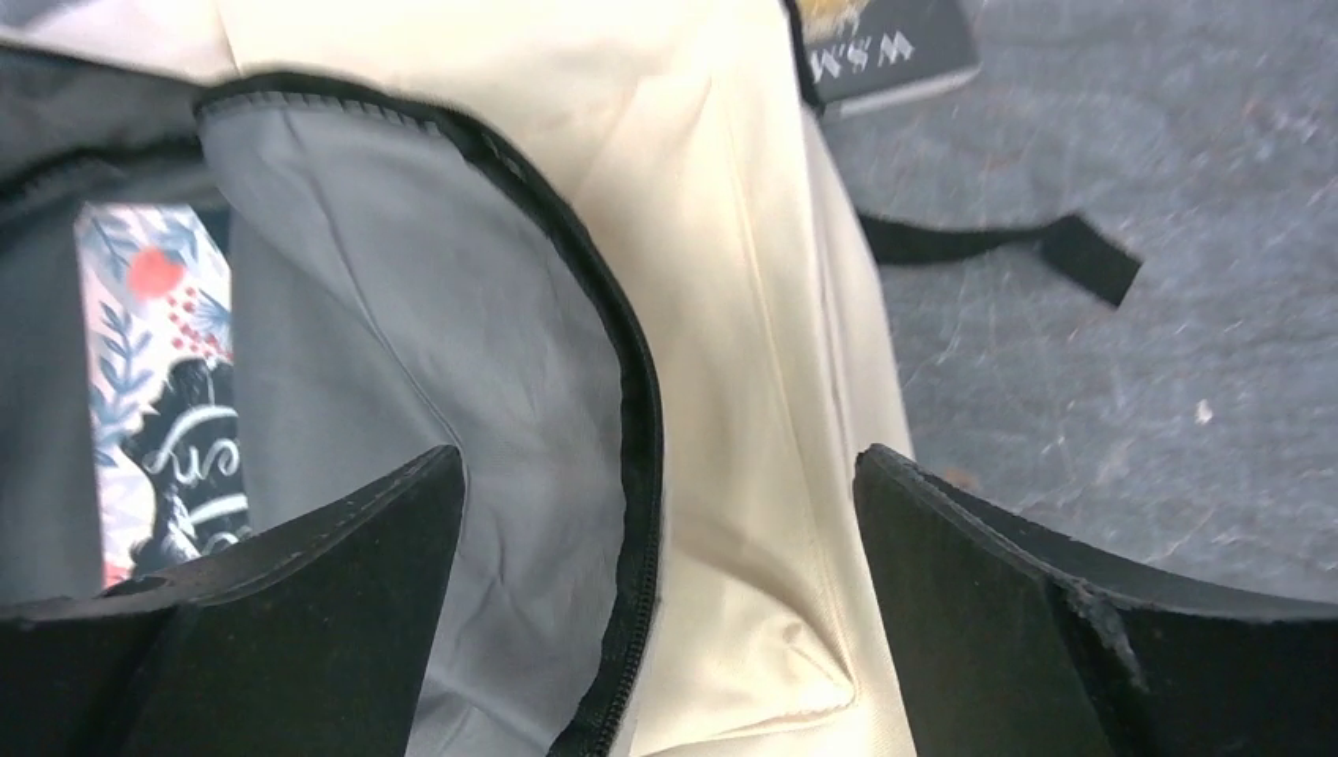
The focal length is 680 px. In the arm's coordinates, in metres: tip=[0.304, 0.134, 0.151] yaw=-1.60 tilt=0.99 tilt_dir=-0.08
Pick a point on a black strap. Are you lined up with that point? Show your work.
Black strap: pixel (1080, 253)
Where the gripper would land if it went straight down: (650, 456)
Offset right in the image ≈ 0.204 m
Offset up in the image ≈ 0.092 m
Image right, in the arm's axes = (cos(yaw), sin(yaw)) = (cos(-1.60), sin(-1.60)) = (-0.029, -1.000)
Image up, in the arm's axes = (-sin(yaw), cos(yaw)) = (1.000, -0.029)
Move = offset right · image right + offset up · image up = 0.204 · (-0.029, -1.000) + 0.092 · (1.000, -0.029) = (0.086, -0.207) m
New position = tip + move = (0.304, 0.134) + (0.086, -0.207) = (0.390, -0.073) m
Length of the move = √(0.086² + (-0.207)²) = 0.224 m
Lined up (within 0.02 m)? 0.224 ≥ 0.02, so no
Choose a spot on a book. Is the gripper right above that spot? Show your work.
Book: pixel (889, 48)
Where the gripper would land if it went straight down: (650, 456)
Offset right in the image ≈ 0.107 m
Offset up in the image ≈ 0.174 m
Image right, in the arm's axes = (cos(yaw), sin(yaw)) = (cos(-1.60), sin(-1.60)) = (-0.029, -1.000)
Image up, in the arm's axes = (-sin(yaw), cos(yaw)) = (1.000, -0.029)
Move = offset right · image right + offset up · image up = 0.107 · (-0.029, -1.000) + 0.174 · (1.000, -0.029) = (0.171, -0.112) m
New position = tip + move = (0.304, 0.134) + (0.171, -0.112) = (0.475, 0.022) m
Length of the move = √(0.171² + (-0.112)²) = 0.204 m
Lined up (within 0.02 m)? 0.204 ≥ 0.02, so no
